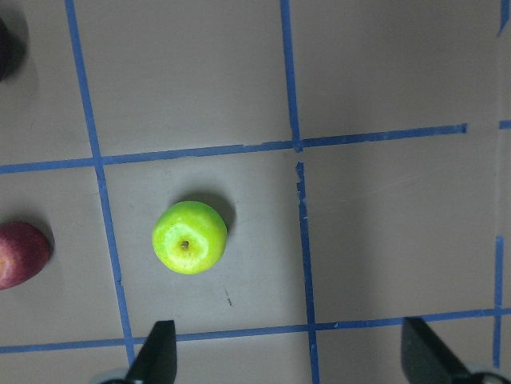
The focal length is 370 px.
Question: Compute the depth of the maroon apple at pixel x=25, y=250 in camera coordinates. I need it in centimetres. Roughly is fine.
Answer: 42

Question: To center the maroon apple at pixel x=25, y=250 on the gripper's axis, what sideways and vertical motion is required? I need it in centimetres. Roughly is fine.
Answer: left: 28, down: 4

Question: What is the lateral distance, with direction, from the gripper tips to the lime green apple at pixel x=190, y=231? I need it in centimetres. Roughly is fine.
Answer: left: 9

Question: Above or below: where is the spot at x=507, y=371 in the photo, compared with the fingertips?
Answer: below

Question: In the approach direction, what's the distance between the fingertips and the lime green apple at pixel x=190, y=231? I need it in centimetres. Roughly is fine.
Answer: 23

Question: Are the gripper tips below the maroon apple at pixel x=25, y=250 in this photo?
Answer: yes

